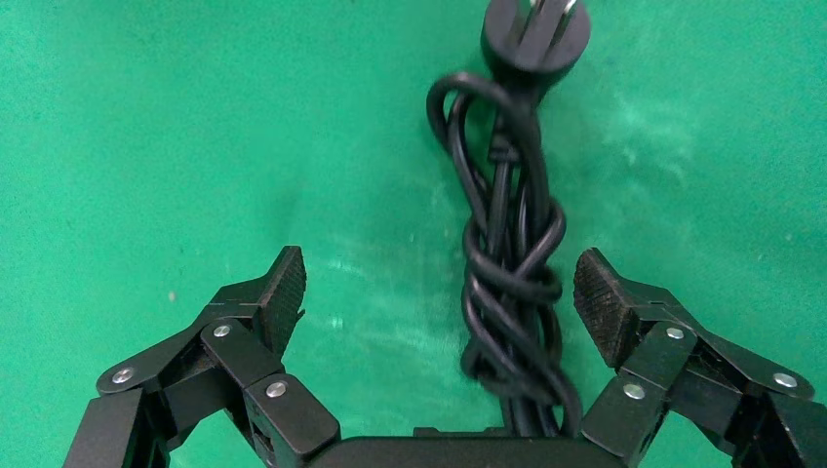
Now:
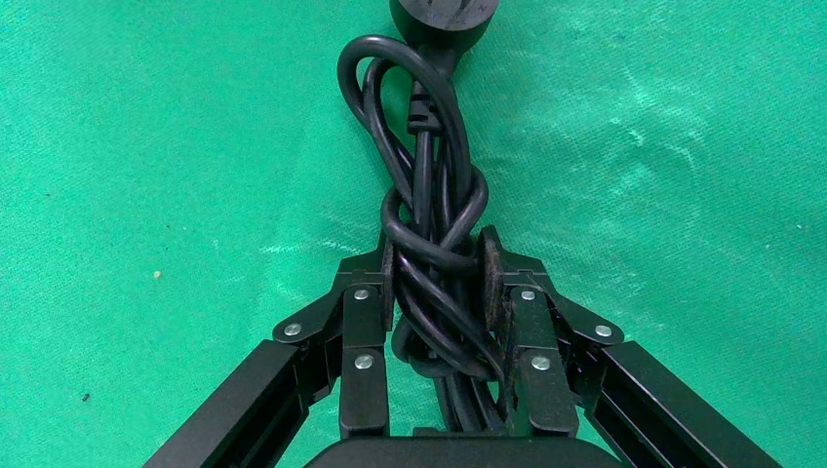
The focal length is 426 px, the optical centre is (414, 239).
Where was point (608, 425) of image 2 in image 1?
on the gripper
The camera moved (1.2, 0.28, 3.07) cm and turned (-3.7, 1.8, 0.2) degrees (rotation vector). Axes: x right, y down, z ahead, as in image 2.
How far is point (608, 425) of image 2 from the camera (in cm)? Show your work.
In image 1: it moves with the camera, so can't triangulate
Estimated depth: about 10.3 cm
